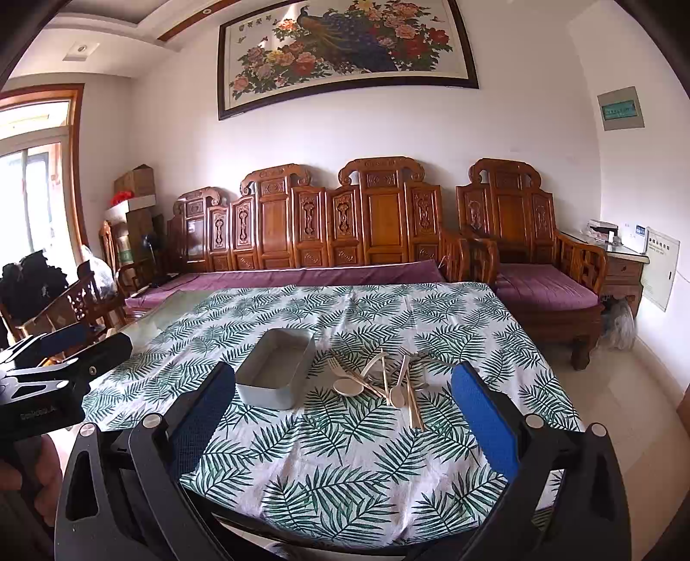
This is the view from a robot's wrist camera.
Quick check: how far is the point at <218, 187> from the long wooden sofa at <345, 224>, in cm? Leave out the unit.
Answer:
102
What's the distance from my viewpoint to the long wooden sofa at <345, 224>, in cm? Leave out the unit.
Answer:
157
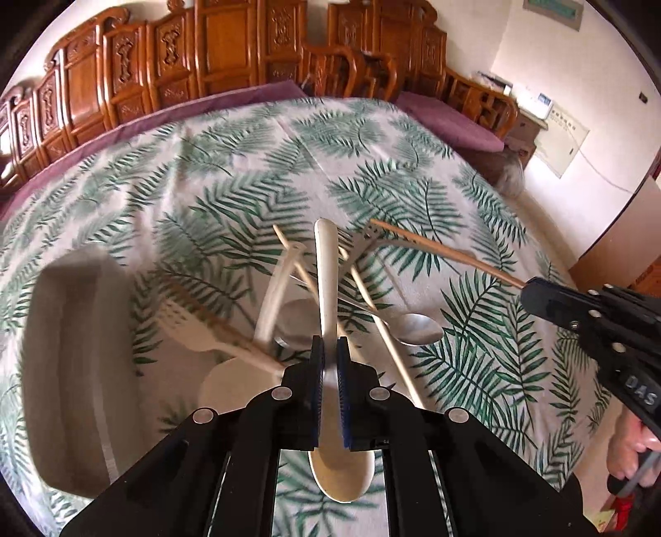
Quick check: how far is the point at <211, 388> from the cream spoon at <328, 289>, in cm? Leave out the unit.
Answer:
10
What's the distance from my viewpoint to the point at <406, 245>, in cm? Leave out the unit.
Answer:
25
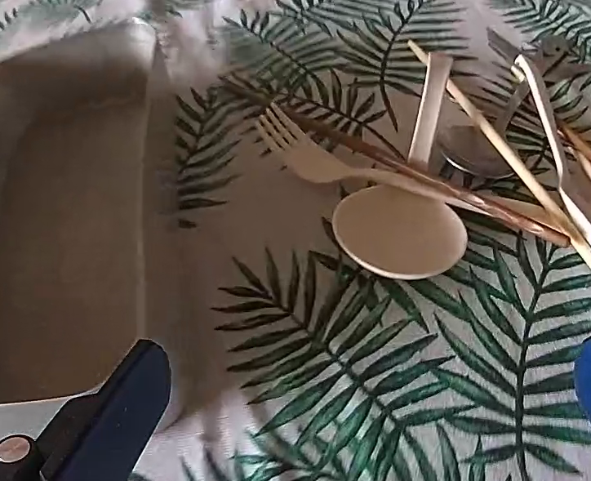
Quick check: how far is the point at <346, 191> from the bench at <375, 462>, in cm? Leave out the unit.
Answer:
12
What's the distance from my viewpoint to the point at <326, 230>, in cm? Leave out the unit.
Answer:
22
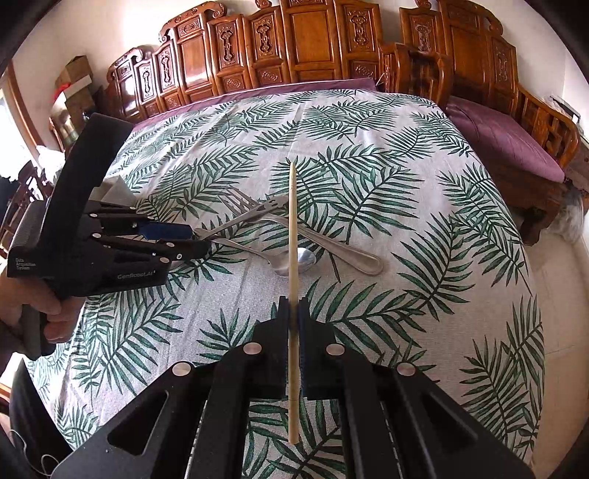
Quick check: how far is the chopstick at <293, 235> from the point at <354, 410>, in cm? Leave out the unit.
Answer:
11
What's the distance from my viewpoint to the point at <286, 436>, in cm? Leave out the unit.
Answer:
11
